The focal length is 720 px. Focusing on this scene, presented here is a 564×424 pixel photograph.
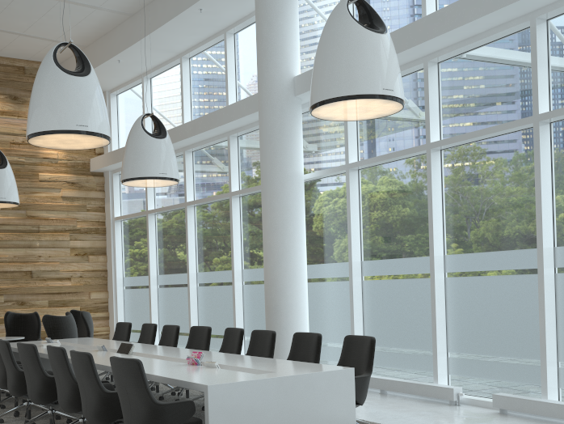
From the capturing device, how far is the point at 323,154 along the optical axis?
1122 cm

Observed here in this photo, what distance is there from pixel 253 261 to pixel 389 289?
3.43 metres

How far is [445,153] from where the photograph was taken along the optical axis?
917cm

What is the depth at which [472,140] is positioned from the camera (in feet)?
28.6

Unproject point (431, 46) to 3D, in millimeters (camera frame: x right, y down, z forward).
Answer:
(1779, -1961, 8961)

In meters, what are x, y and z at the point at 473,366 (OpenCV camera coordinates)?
(2.31, 1.86, 8.62)

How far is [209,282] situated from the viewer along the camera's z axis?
45.3 feet

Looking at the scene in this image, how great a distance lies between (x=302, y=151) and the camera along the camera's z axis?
1103cm

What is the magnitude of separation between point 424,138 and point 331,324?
319 centimetres

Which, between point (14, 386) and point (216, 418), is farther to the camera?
point (14, 386)

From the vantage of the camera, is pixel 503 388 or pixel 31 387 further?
pixel 503 388

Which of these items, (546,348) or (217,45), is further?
(217,45)

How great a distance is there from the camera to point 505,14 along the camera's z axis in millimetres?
8045

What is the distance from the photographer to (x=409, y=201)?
9666mm

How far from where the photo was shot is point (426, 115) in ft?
30.4

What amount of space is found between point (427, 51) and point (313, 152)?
2.81 m

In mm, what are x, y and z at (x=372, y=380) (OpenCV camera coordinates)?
(1227, 2266, 9541)

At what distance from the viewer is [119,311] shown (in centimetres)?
1645

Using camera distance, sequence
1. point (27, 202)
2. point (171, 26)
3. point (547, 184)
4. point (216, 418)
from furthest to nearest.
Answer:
point (27, 202) → point (171, 26) → point (547, 184) → point (216, 418)

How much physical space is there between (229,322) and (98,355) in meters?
5.21

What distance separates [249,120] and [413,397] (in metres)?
5.56

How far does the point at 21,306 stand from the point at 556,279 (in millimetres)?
11730

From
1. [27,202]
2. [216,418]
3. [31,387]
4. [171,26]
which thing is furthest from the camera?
[27,202]
